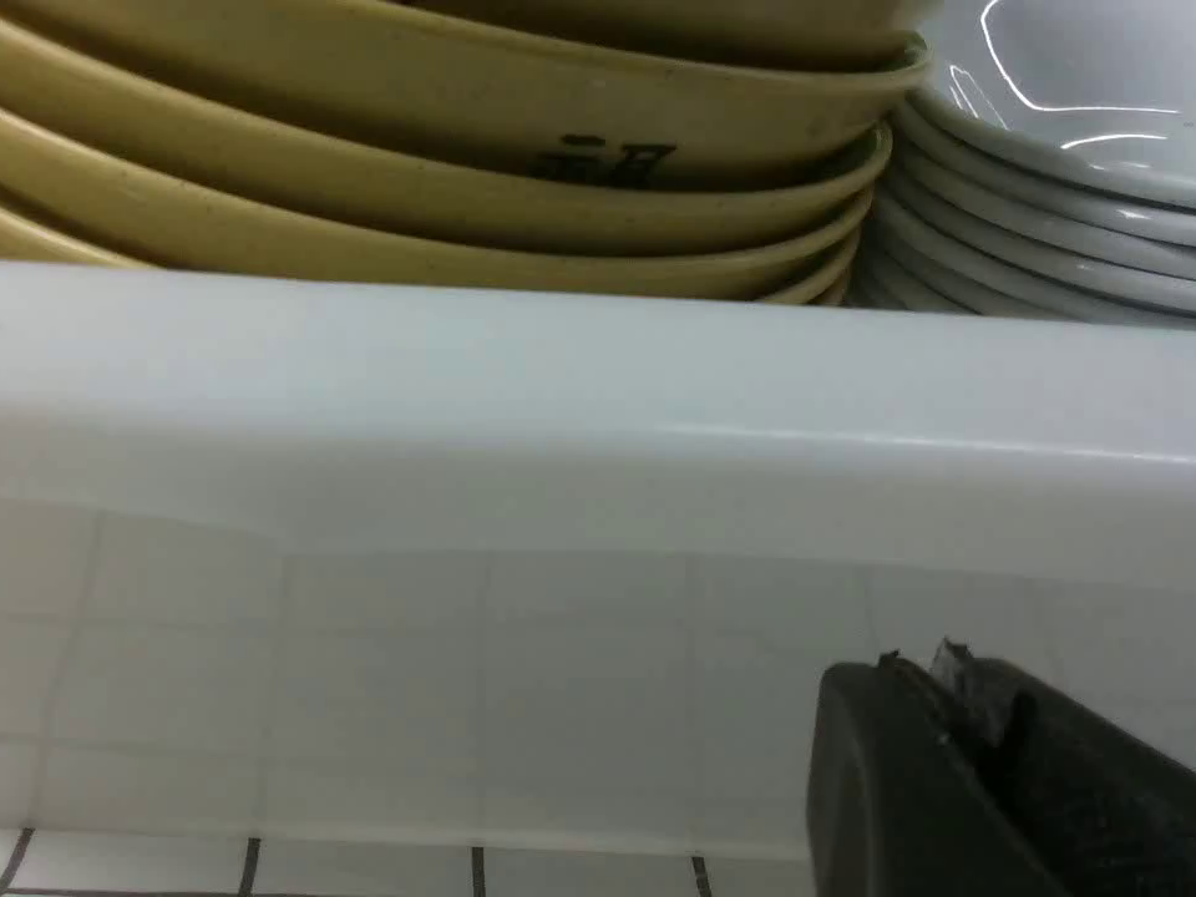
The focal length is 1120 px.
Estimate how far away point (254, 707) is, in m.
0.207
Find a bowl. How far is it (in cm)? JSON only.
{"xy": [421, 82], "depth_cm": 17.2}
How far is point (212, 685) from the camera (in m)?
0.202
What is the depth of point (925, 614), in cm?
17.1
